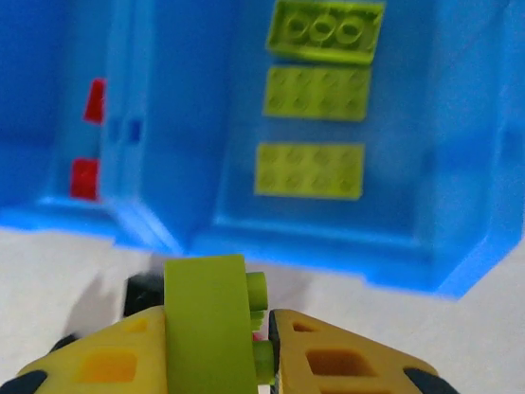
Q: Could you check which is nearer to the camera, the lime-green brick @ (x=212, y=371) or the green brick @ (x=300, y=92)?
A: the lime-green brick
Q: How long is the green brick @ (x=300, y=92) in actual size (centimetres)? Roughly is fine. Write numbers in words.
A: six centimetres
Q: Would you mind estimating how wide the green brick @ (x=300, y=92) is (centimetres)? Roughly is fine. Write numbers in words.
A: three centimetres
